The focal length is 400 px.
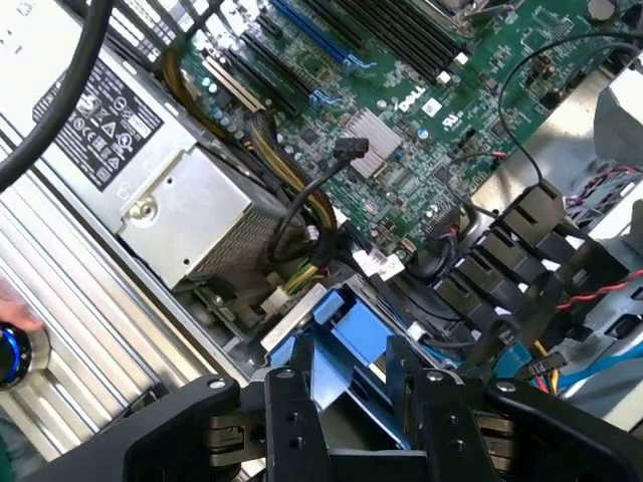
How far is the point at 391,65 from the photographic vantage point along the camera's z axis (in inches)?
13.38

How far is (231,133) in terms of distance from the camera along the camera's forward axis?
349 millimetres

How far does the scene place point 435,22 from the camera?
0.33m

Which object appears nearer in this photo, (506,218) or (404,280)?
(506,218)

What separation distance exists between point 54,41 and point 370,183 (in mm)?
233

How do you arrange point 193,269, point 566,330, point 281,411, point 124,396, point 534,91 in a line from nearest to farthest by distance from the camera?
1. point 281,411
2. point 193,269
3. point 566,330
4. point 534,91
5. point 124,396

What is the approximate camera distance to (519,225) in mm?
249

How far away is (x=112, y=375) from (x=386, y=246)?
0.29 meters

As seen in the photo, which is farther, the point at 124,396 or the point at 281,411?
the point at 124,396

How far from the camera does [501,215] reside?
0.875 feet

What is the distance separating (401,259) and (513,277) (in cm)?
9.9

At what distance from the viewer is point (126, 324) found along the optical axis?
38.4cm

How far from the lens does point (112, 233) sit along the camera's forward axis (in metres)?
0.20

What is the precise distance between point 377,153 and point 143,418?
0.921 ft

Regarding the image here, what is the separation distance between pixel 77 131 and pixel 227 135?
0.15m

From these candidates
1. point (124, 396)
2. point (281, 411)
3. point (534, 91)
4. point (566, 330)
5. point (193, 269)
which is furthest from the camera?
point (124, 396)

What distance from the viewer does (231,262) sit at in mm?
249

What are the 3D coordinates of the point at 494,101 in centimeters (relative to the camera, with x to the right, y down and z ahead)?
(14.5, -12.0, 32.8)

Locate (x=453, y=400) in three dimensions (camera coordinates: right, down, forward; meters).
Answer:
(0.032, 0.038, 0.096)

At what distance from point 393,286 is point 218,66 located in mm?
246

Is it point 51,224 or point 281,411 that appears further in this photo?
point 51,224

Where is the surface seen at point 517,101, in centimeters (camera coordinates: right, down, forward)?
(16.3, -11.9, 32.5)

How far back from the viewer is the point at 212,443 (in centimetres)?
9.7
